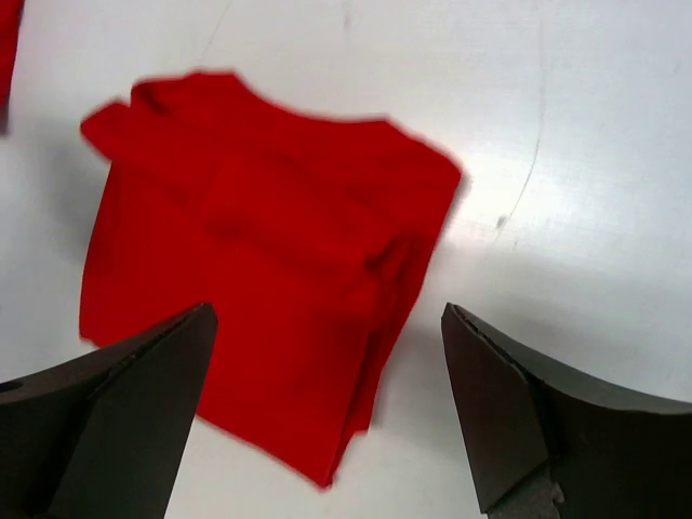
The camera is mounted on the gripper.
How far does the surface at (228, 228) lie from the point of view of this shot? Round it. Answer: 29 centimeters
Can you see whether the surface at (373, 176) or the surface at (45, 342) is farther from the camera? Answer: the surface at (45, 342)
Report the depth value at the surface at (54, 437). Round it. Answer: 7 centimeters
